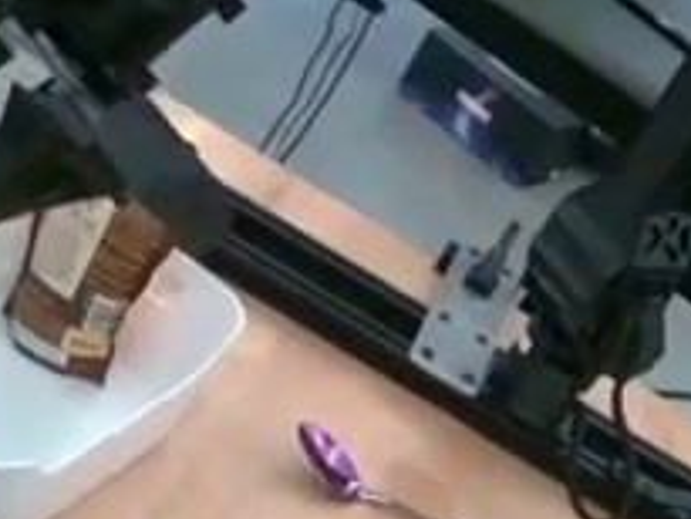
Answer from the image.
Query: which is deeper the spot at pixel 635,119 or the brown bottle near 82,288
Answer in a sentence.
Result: It would be the spot at pixel 635,119.
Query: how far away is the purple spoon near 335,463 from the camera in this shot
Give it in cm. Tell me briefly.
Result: Depth: 58.1 centimetres.
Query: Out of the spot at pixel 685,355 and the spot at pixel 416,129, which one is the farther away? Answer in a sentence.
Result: The spot at pixel 416,129 is further.
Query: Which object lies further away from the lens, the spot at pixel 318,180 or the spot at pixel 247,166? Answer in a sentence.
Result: The farther one is the spot at pixel 318,180.
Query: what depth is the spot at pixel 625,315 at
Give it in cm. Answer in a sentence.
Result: The spot at pixel 625,315 sits about 66.9 centimetres away.
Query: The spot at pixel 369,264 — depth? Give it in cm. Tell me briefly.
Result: Estimated at 80.4 centimetres.
